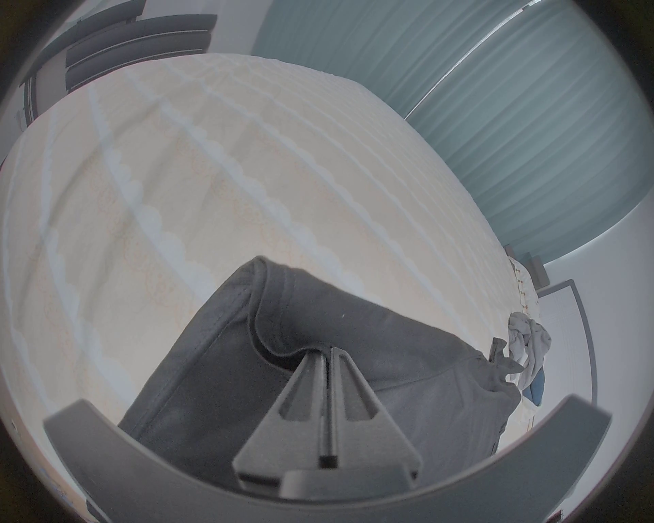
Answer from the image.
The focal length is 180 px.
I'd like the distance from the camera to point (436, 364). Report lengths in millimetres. 152 mm.
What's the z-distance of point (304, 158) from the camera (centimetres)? 17 cm.
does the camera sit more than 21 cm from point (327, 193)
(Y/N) N.
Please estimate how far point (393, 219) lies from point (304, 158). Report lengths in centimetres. 13 cm.
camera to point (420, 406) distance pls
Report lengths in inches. 5 in.
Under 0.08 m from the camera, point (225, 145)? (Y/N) N.
